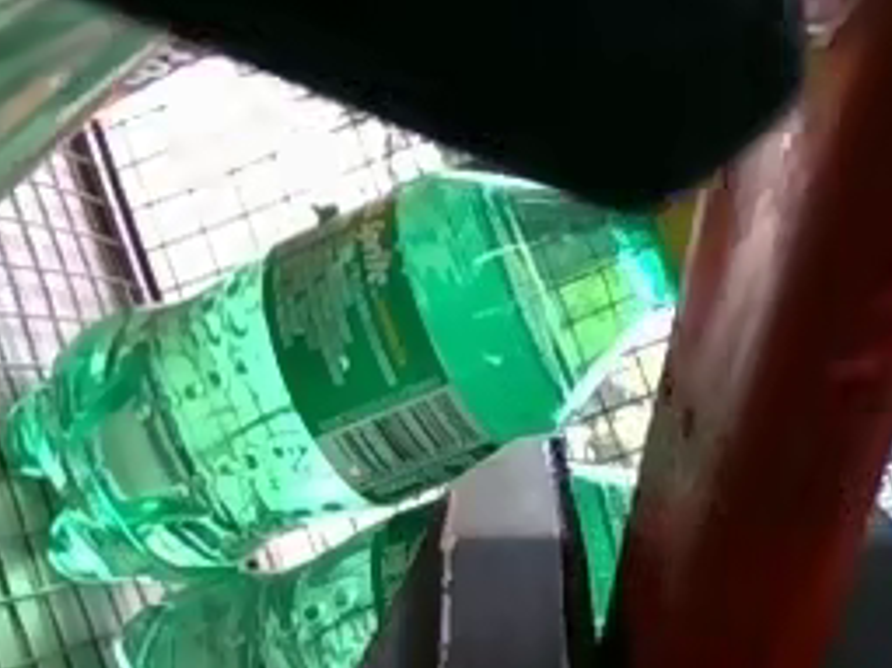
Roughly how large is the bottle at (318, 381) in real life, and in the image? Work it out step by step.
Real size ≈ 13.5 cm
Opposite edges: (56, 501), (652, 230)
Size in pixels = √((652 - 56)² + (501 - 230)²) = 655 px
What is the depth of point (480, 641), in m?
0.07
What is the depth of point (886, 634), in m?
0.07
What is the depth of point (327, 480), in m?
0.27
